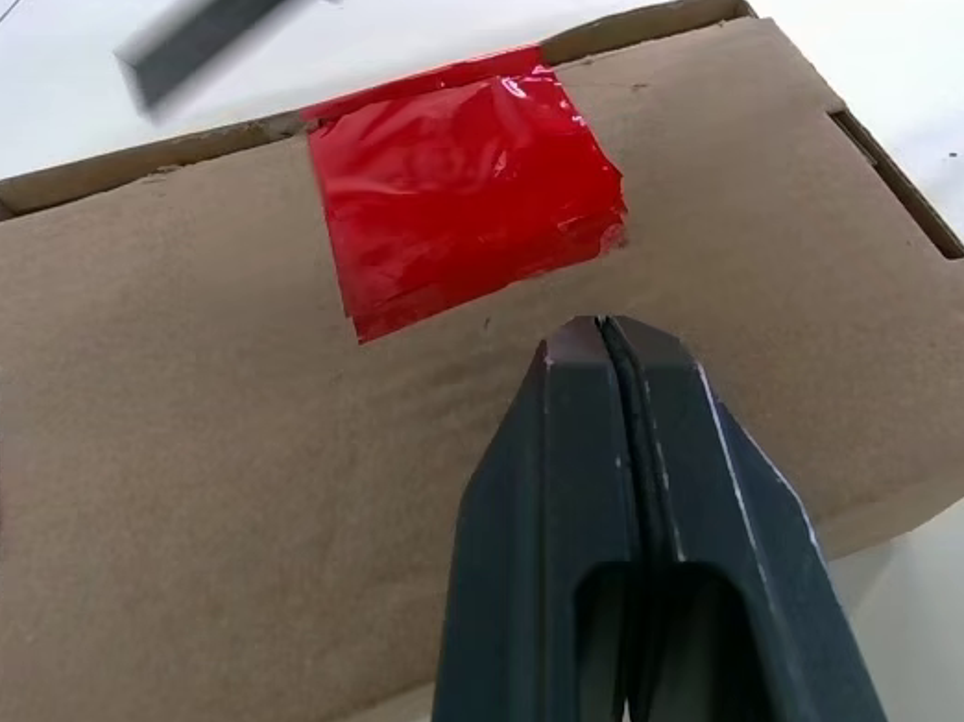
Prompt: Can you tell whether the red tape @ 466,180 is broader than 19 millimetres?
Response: Yep.

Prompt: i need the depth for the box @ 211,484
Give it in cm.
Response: Roughly 9.6 centimetres.

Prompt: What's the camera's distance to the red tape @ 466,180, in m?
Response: It's about 0.125 metres away.

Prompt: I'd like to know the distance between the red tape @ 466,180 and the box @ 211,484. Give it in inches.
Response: My estimate is 2.4 inches.

